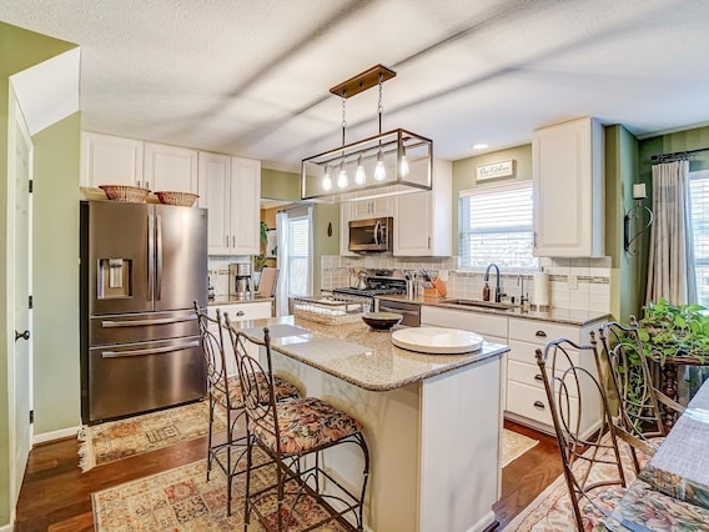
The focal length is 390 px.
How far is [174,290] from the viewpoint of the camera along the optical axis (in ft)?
11.6

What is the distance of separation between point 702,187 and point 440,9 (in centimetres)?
282

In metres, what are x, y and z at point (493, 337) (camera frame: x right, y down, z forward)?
(1.18, 0.61, 3.28)

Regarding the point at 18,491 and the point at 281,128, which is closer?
the point at 18,491

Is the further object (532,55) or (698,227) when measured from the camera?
(698,227)

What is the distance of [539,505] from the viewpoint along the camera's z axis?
2137mm

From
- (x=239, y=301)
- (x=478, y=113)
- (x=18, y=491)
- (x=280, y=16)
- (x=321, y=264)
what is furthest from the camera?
(x=321, y=264)

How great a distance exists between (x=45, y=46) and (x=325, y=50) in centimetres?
141

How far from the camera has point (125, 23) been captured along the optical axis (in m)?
1.91

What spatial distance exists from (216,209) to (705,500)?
13.9ft

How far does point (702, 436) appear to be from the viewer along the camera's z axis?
1.14 metres

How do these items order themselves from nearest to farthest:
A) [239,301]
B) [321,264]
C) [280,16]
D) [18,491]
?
[280,16], [18,491], [239,301], [321,264]

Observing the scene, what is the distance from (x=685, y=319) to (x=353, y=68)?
2.89 m

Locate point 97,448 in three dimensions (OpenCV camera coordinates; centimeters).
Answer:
(-180, 129, 281)

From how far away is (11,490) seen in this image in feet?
6.45

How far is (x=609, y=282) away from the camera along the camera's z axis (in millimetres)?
3150

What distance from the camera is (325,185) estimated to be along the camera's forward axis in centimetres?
250

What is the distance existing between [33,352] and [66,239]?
83cm

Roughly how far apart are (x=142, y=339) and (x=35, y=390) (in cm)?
76

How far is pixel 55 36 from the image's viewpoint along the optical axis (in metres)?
2.04

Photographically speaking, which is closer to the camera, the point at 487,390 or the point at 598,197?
the point at 487,390

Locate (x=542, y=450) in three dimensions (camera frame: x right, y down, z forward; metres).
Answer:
(1.34, 1.31, 2.75)

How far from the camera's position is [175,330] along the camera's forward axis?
354 cm
